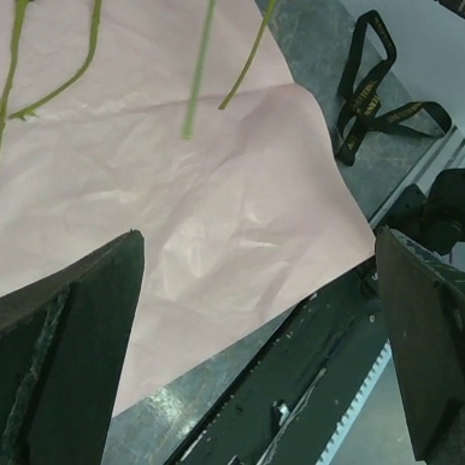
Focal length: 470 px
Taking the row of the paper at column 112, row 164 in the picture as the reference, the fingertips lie below it.
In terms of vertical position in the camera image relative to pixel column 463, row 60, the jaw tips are further down.
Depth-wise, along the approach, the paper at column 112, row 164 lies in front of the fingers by 232 millimeters.
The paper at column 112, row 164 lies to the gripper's left.
